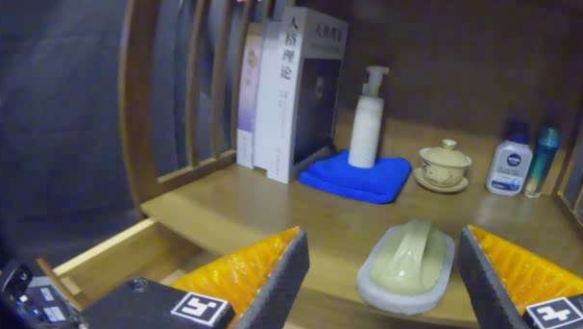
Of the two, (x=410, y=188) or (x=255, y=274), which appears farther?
(x=410, y=188)

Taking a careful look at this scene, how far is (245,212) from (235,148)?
158 millimetres

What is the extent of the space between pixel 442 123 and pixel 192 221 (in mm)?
410

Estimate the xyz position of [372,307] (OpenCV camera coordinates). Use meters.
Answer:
(0.055, 0.140, 0.229)

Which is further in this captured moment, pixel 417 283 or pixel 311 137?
pixel 311 137

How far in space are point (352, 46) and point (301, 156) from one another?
23.2cm

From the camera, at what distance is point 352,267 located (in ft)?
0.922

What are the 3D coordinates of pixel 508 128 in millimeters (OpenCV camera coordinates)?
(342, -57, 402)

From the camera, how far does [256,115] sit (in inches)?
17.50

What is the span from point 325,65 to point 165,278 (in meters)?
0.428

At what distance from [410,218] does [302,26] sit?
31.3cm

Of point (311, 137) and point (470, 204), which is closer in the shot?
point (470, 204)

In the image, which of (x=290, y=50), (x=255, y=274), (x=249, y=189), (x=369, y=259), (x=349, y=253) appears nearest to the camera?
(x=255, y=274)

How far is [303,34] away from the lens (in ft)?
1.185

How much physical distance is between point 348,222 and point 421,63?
1.020 ft

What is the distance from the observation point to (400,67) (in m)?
0.459

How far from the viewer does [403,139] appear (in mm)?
501

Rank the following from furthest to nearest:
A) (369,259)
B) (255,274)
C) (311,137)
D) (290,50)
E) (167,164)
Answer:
(167,164), (311,137), (290,50), (369,259), (255,274)

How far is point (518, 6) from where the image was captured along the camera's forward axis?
319mm

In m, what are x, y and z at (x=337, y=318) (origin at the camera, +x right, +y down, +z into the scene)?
(0.036, 0.218, 0.332)

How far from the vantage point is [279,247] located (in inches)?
5.48

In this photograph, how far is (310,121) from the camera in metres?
0.465

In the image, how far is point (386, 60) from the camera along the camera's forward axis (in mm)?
466
